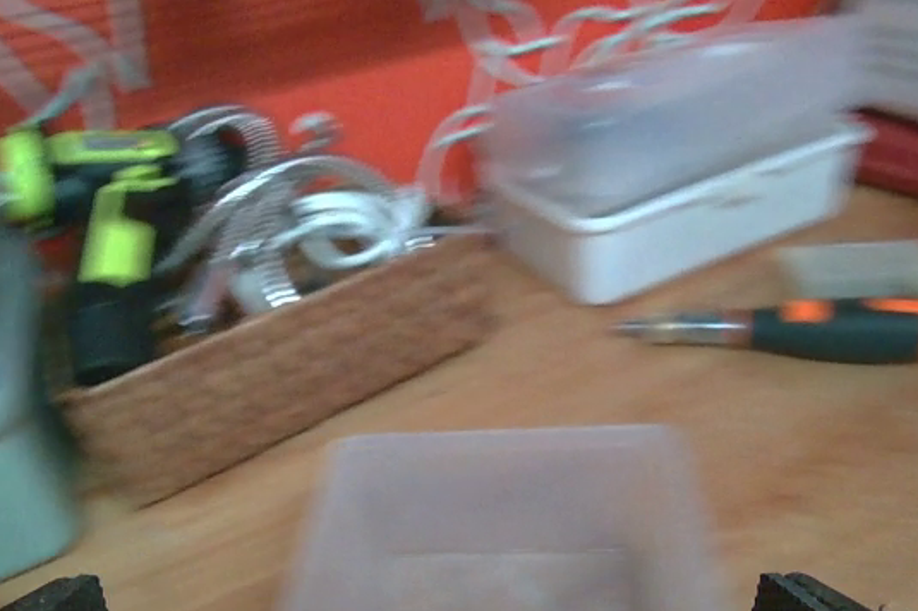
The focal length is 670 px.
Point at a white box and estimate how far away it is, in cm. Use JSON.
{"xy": [508, 587], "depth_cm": 30.6}
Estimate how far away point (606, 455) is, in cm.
28.3
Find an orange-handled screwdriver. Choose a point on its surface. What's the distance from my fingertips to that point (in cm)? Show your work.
Where the fingertips would meet: pixel (428, 607), depth ≈ 9.5 cm
Orange-handled screwdriver: pixel (855, 330), depth ≈ 38.0 cm
Forward = object depth - fingertip depth = 38.0 - 9.5 = 28.5 cm
Right of the fingertips ≈ 24.7 cm
Down from the fingertips ≈ -5.8 cm
Straight-line distance = √(forward² + right² + down²) = √(28.5² + 24.7² + (-5.8)²) = 38.2 cm
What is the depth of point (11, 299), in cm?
36.1
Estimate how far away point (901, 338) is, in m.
0.373
